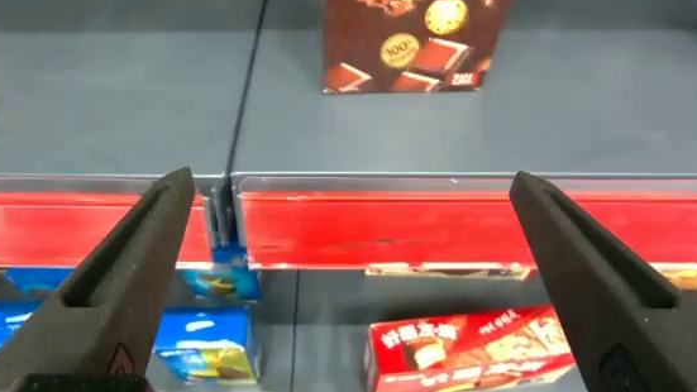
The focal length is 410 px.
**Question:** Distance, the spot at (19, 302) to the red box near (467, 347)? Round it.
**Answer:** About 0.48 meters apart.

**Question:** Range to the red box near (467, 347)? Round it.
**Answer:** 0.44 meters, roughly.

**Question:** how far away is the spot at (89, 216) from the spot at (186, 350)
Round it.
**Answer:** 0.27 meters or so.

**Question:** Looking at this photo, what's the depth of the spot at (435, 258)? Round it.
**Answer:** Close to 0.22 meters.

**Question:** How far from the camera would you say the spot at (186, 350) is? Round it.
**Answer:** About 0.42 meters.

